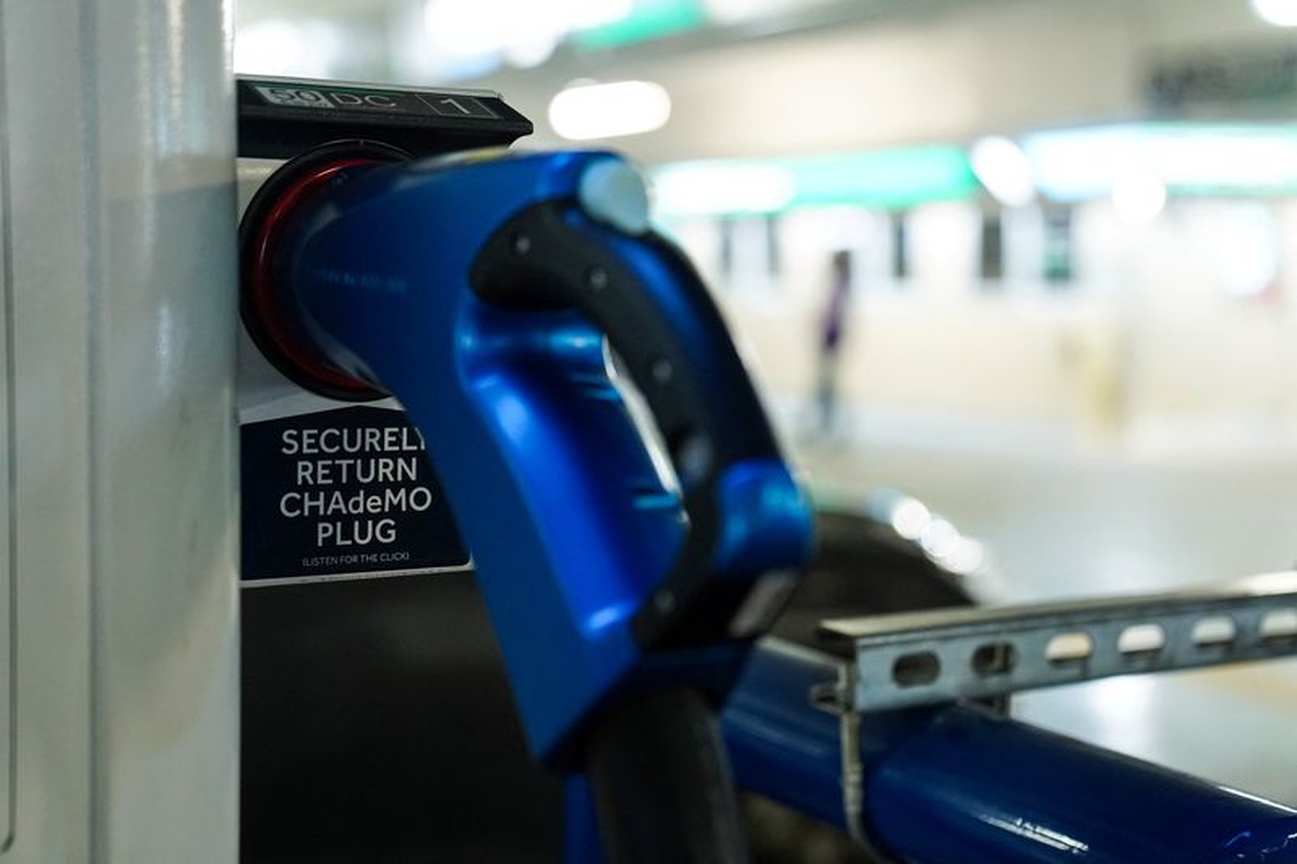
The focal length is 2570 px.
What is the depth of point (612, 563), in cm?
83.1
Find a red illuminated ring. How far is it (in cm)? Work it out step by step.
Position in the image: (269, 248)
Endpoints: (289, 375), (305, 154)
Span in the image = √((305 − 289)² + (375 − 154)²) = 222 px
True span ≈ 7.6 cm
Depth = focal length × true span ÷ span in the image = 2570 × 7.6 ÷ 222 = 88.0 cm
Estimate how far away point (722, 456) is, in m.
0.82
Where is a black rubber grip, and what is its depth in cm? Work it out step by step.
Position in the image: (662, 373)
Endpoints: (561, 201), (743, 597)
Span in the image = √((743 − 561)² + (597 − 201)²) = 436 px
True span ≈ 14.0 cm
Depth = focal length × true span ÷ span in the image = 2570 × 14.0 ÷ 436 = 82.5 cm
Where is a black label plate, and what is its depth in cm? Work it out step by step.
Position in the image: (342, 500)
Endpoints: (242, 482), (453, 517)
Span in the image = √((453 − 242)² + (517 − 482)²) = 214 px
True span ≈ 7.4 cm
Depth = focal length × true span ÷ span in the image = 2570 × 7.4 ÷ 214 = 88.9 cm
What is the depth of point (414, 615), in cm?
90.3
